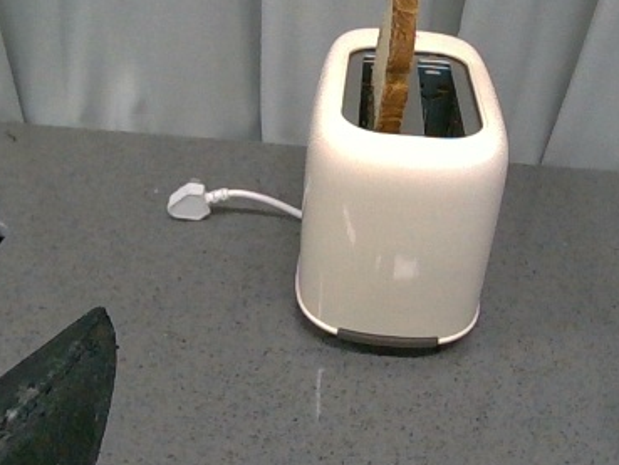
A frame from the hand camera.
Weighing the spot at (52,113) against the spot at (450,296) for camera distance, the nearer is the spot at (450,296).
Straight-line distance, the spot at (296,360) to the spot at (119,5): 42.4 cm.
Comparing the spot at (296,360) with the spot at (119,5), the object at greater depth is the spot at (119,5).
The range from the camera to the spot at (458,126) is 44.4 cm.
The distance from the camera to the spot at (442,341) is 47.5 cm.
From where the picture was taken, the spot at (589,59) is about 63.2 cm away.
